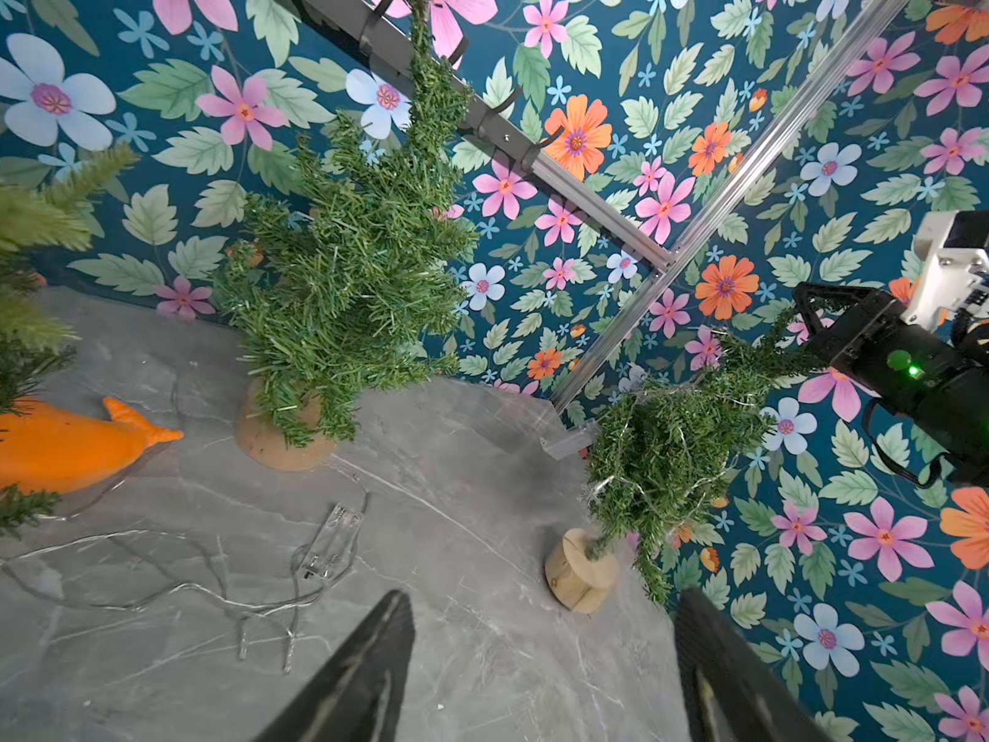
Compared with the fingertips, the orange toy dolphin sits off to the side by 37 cm to the left.
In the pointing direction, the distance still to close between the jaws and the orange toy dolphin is 20 cm.
